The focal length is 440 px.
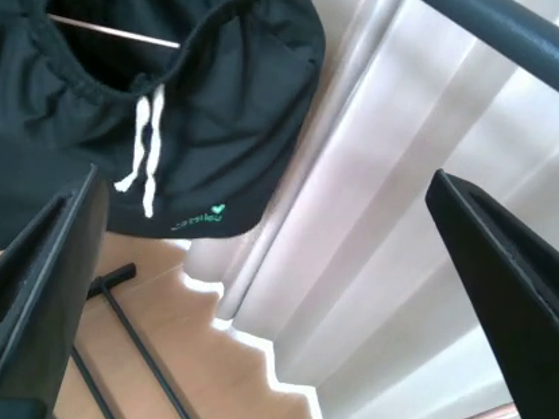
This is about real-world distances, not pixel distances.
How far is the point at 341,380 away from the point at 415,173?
678 millimetres

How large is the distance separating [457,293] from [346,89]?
0.391m

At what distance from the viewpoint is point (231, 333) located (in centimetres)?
128.3

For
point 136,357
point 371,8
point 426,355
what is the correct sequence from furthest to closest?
point 136,357
point 426,355
point 371,8

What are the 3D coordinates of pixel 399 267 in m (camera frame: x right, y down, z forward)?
(0.218, 0.107, 0.830)

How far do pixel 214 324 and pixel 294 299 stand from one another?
0.284m

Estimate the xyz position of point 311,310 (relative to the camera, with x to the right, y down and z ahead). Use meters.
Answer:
(0.076, 0.252, 1.099)

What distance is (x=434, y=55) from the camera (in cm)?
63.2

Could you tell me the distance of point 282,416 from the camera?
3.910 feet

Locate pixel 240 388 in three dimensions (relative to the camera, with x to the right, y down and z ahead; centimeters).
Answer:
(-11.1, 49.3, 119.0)

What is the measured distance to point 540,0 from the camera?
1.576 feet

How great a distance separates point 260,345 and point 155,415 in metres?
0.365

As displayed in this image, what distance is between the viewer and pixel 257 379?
48.56 inches

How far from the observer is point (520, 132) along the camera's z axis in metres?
0.586

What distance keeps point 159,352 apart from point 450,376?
0.741 m

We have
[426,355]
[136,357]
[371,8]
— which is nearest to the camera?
[371,8]

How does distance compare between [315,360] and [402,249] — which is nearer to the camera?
[402,249]

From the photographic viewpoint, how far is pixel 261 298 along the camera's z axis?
1.245 m

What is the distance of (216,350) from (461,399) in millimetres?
641

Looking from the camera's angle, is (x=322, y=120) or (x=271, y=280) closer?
(x=322, y=120)

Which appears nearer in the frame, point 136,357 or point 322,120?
point 322,120

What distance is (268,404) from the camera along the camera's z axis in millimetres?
1199

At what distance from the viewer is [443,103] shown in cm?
65.7
